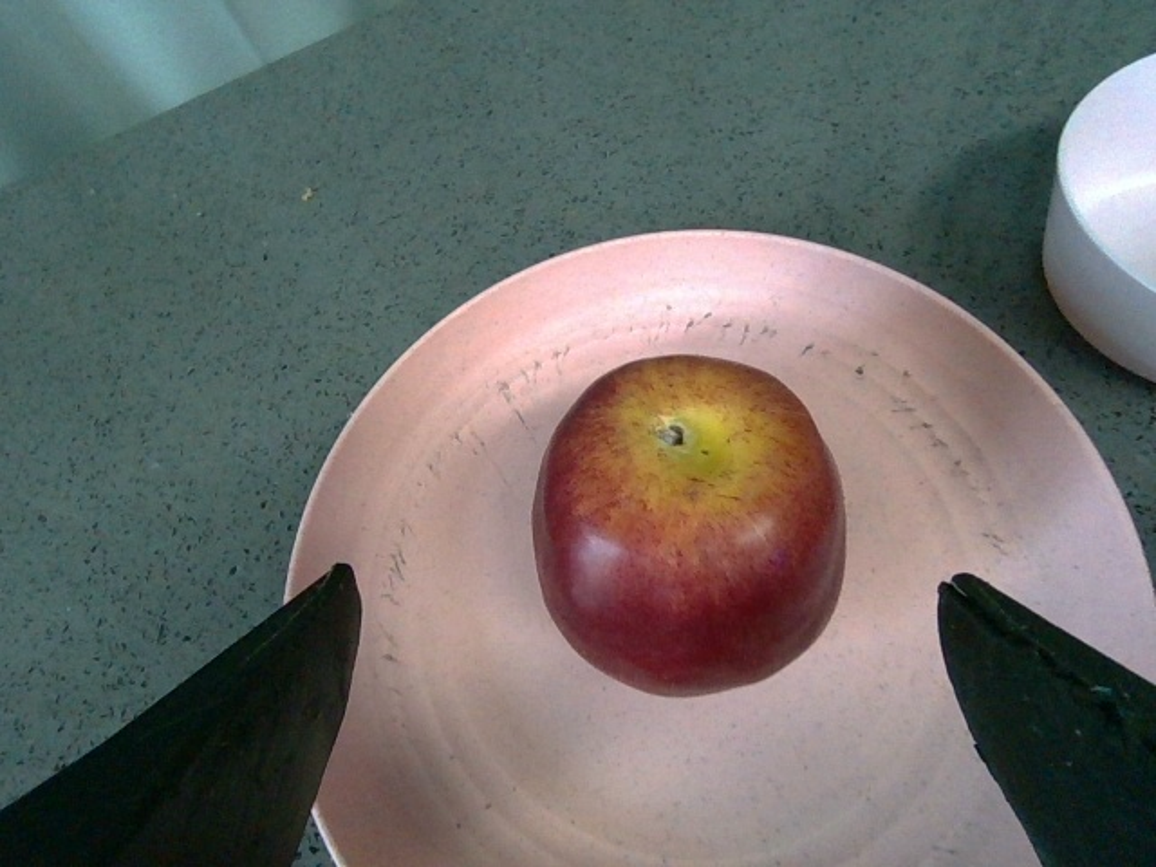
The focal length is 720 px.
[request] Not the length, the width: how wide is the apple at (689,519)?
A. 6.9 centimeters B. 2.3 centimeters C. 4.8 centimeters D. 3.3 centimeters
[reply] A
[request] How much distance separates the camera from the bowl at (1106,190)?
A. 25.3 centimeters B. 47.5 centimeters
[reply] A
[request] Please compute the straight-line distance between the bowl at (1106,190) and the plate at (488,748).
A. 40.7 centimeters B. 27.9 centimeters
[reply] B
